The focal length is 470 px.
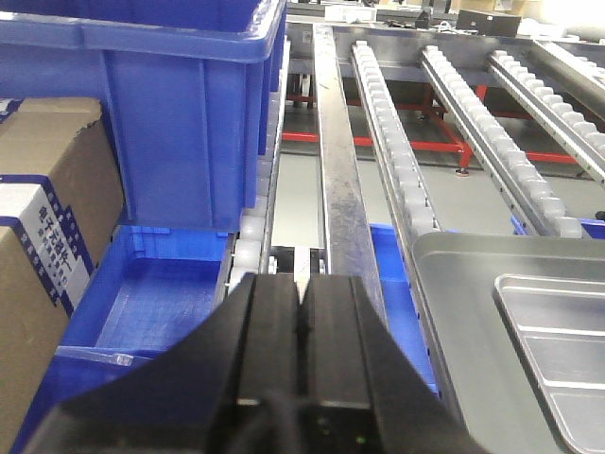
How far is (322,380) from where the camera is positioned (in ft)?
0.26

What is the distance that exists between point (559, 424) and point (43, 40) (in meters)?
0.39

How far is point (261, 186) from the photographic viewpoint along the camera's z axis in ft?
1.51

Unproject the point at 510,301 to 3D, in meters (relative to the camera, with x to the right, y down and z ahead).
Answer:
(0.172, 0.075, 0.370)

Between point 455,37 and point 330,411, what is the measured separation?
106.2cm

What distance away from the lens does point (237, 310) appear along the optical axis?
9.9 cm

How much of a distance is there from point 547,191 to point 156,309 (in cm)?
90.2

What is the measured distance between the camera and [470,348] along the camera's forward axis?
322 millimetres

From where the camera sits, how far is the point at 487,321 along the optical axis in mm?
347

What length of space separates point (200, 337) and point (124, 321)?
1.10m

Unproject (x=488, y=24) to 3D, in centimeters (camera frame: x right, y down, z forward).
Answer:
(50.2, -46.5, 120.1)

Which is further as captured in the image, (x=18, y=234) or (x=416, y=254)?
(x=416, y=254)

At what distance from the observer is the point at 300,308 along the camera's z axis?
0.10 meters

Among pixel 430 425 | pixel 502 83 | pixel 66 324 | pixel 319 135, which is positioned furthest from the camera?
pixel 502 83

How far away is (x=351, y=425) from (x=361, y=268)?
333 millimetres

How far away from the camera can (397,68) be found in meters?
0.97

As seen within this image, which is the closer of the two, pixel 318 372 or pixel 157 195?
pixel 318 372

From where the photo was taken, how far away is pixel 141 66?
1.029 feet

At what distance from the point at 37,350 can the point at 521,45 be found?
1.03 meters

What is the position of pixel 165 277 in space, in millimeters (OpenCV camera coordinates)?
(-322, 183, 1198)

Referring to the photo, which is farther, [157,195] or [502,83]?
[502,83]

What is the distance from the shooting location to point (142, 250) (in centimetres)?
124.9

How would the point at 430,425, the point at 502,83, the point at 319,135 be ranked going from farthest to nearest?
the point at 502,83
the point at 319,135
the point at 430,425
